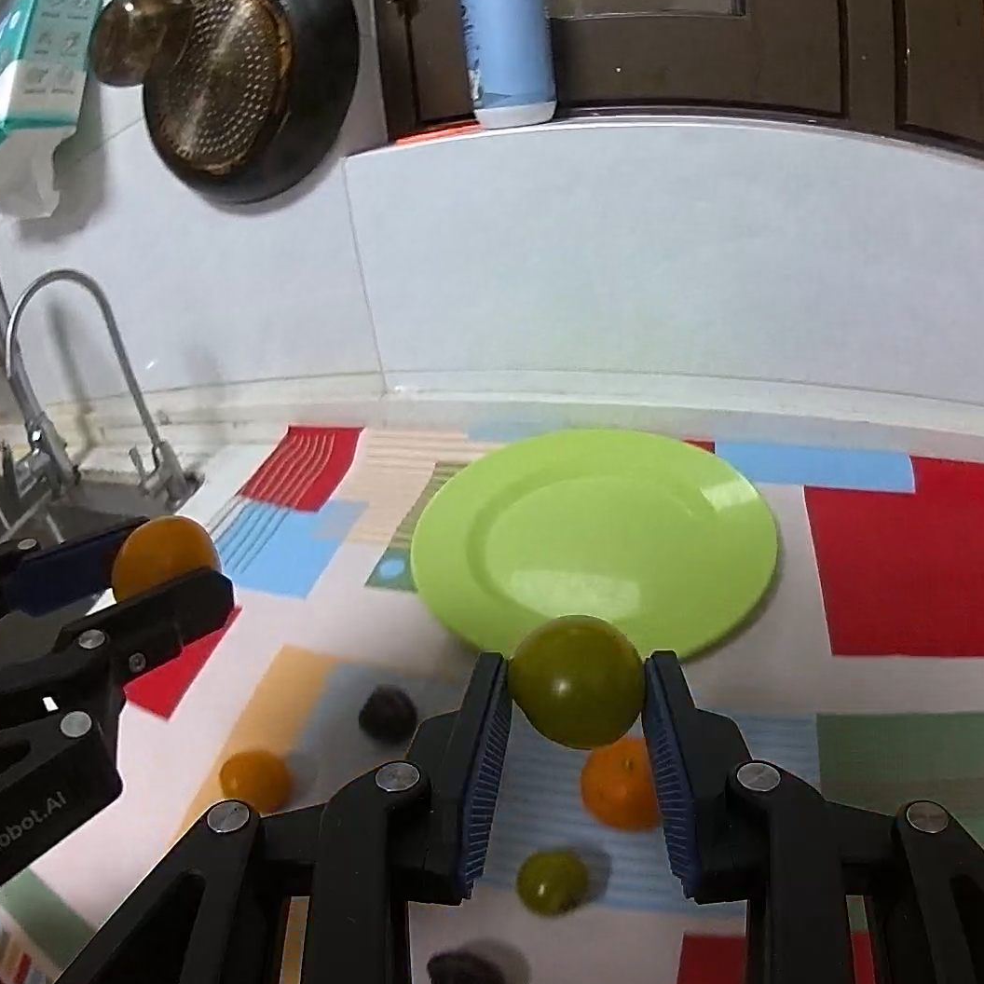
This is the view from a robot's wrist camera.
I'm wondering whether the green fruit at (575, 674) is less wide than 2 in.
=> Yep
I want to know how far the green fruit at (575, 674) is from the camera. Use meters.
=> 0.105
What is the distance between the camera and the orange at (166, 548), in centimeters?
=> 12.7
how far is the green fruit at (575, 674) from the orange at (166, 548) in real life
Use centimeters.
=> 11.6
